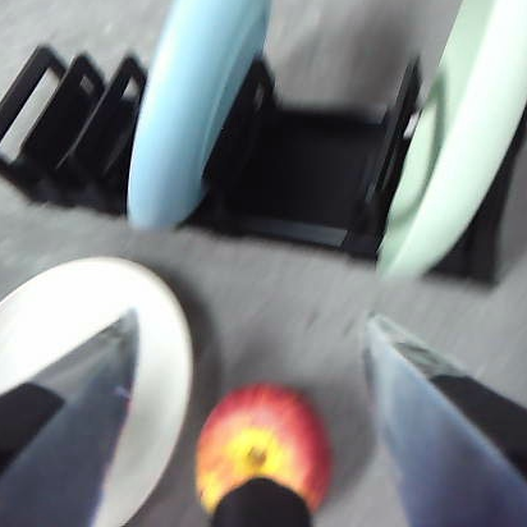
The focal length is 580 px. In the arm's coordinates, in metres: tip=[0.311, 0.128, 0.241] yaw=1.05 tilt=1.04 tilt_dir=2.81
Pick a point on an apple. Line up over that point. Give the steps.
Apple: at (262, 431)
Going straight down, the gripper lands at: (381, 512)
Gap right in the image ≈ -0.047 m
Gap up in the image ≈ 0.028 m
Image right, in the arm's axes = (cos(yaw), sin(yaw)) = (cos(1.05), sin(1.05)) = (0.498, 0.867)
Image up, in the arm's axes = (-sin(yaw), cos(yaw)) = (-0.867, 0.498)
Move = gap right * image right + gap up * image up = -0.047 * (0.498, 0.867) + 0.028 * (-0.867, 0.498) = (-0.048, -0.027) m
Target = tip + move = (0.311, 0.128) + (-0.048, -0.027) = (0.263, 0.101) m
Distance to move = sqrt((-0.048)^2 + (-0.027)^2) = 0.055 m
Lined up to begin with (within 0.02 m)? 0.055 >= 0.02, so no
